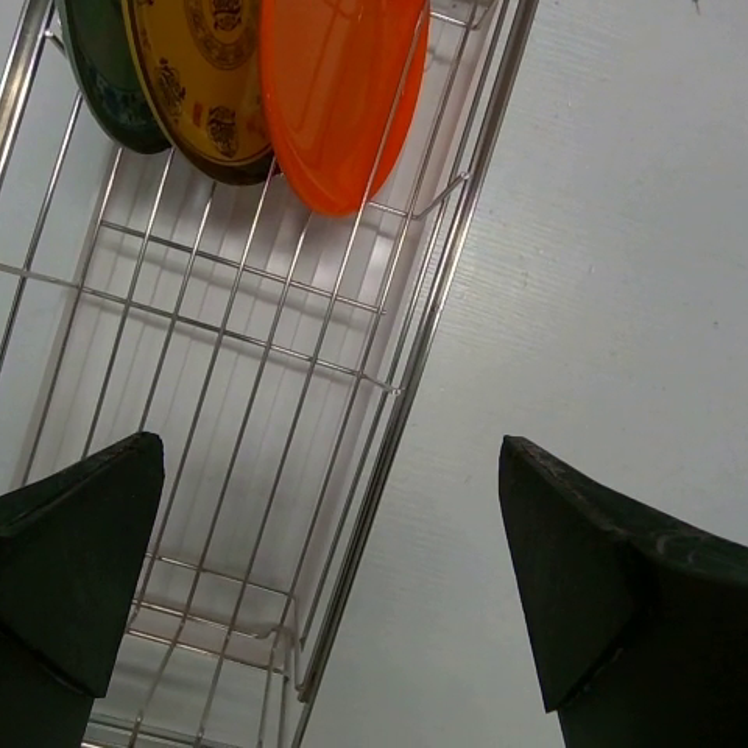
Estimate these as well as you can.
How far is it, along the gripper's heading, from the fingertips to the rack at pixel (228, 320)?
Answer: Still 6.7 inches.
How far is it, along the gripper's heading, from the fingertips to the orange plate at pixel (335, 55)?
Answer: Still 10.7 inches.
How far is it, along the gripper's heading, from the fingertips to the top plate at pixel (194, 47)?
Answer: Still 7.5 inches.
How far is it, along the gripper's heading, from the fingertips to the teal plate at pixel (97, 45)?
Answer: Still 6.4 inches.
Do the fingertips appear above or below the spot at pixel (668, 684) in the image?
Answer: In the image, the fingertips are above the spot at pixel (668, 684).
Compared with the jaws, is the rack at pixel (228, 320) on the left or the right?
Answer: For the rack at pixel (228, 320), it's left.
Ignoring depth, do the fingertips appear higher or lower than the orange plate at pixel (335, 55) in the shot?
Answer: The fingertips are lower in the shot.
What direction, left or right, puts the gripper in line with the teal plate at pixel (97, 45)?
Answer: I'm going with left.
